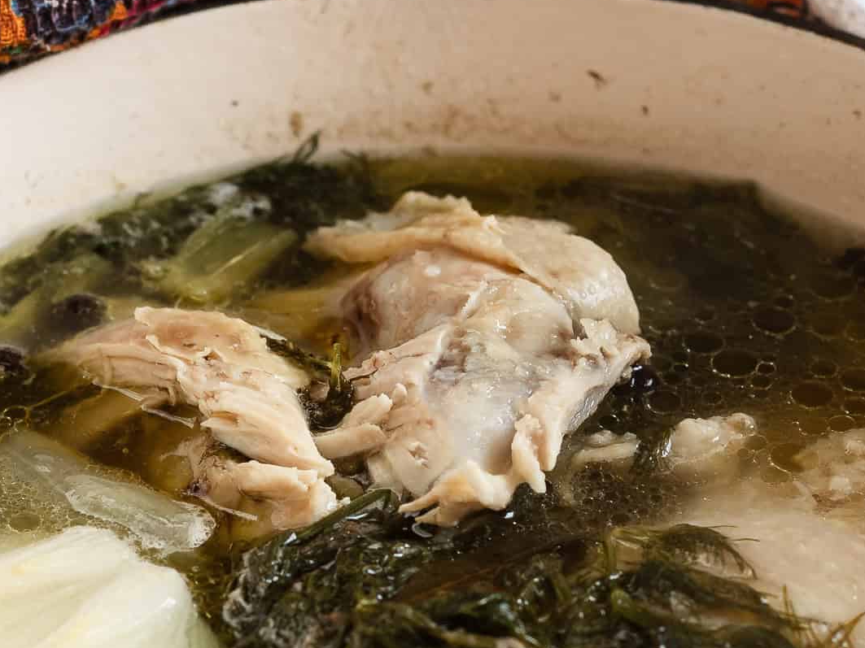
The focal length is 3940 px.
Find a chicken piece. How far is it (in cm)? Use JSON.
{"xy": [472, 349], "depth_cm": 67.6}
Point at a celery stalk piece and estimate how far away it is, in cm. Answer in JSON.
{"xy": [94, 495], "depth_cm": 66.9}
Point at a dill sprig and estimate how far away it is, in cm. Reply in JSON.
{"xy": [495, 632], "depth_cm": 62.2}
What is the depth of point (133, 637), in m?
0.621
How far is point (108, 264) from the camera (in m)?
0.728
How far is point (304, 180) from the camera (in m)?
0.743
